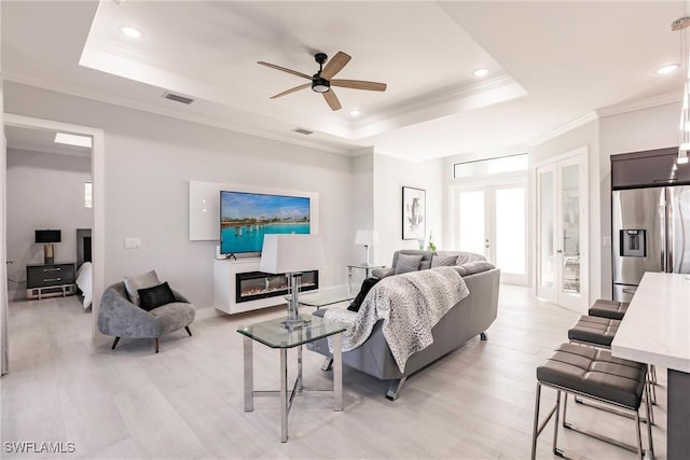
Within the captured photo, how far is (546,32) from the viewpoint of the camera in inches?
106

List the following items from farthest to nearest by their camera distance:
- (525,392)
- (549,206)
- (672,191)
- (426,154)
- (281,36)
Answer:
(426,154)
(549,206)
(672,191)
(281,36)
(525,392)

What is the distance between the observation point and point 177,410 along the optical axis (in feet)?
7.91

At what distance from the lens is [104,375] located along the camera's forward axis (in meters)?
2.99

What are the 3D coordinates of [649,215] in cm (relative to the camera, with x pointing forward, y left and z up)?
(394, -352, 16)

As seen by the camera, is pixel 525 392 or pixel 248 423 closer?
pixel 248 423

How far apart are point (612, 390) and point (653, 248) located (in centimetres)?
338

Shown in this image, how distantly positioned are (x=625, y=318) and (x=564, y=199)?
4.42 meters

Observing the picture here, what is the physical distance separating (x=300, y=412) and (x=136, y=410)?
3.83ft

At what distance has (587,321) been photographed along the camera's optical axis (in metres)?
2.50

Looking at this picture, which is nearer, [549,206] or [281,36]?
[281,36]

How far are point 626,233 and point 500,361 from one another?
8.00 feet

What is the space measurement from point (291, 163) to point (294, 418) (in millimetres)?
4357

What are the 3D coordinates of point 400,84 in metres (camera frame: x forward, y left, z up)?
(4.29, -0.70, 1.83)

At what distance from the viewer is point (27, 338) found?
394 cm

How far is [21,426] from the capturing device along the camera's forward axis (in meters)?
2.25

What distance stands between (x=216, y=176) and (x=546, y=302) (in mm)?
5610

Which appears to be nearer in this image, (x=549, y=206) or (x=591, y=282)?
(x=591, y=282)

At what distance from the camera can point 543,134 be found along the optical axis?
567cm

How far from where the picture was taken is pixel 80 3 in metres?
2.31

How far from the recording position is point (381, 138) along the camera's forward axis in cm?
583

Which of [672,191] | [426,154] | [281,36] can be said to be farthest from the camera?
[426,154]

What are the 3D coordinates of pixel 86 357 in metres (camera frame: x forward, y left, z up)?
(3.41, 2.59, -1.27)
